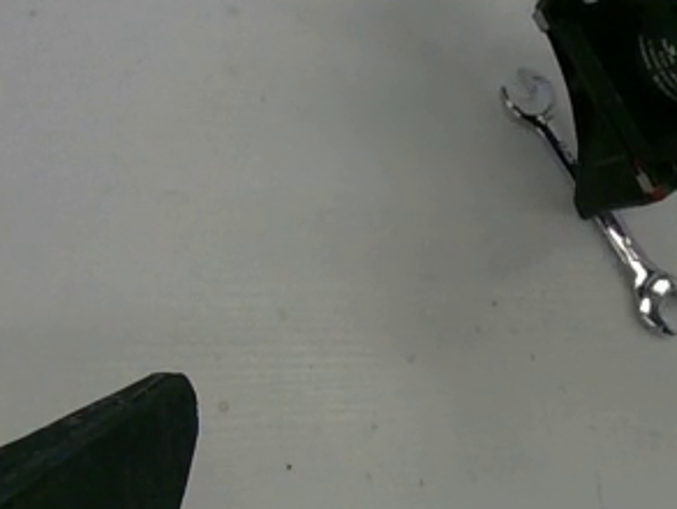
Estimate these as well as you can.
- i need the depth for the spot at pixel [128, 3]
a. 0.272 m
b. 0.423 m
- b
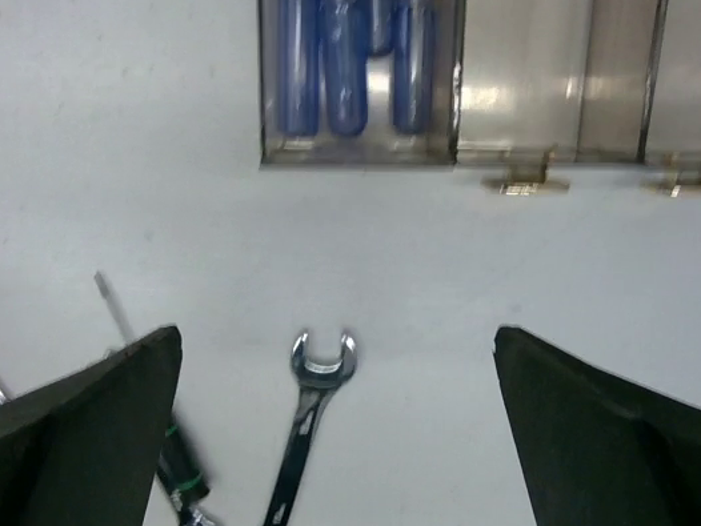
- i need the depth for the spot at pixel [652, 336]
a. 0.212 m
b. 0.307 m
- b
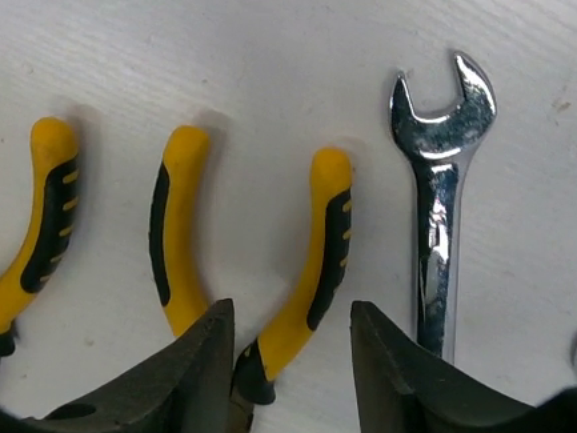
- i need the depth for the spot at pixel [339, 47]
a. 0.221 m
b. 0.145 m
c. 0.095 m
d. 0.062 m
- b
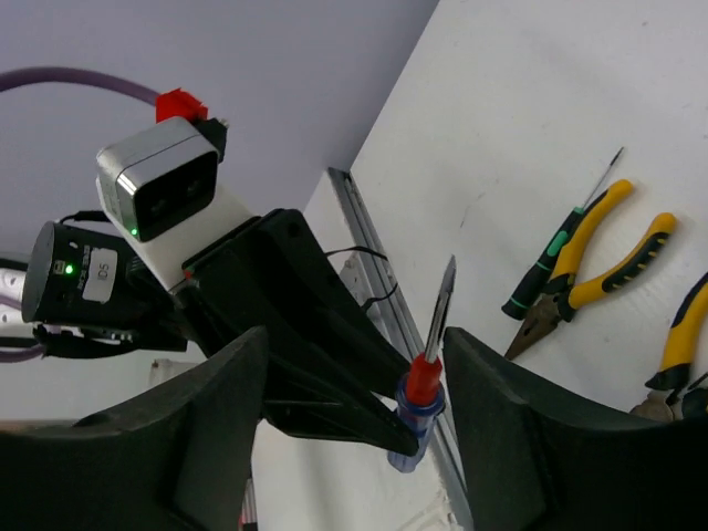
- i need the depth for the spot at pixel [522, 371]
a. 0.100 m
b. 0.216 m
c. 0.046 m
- a
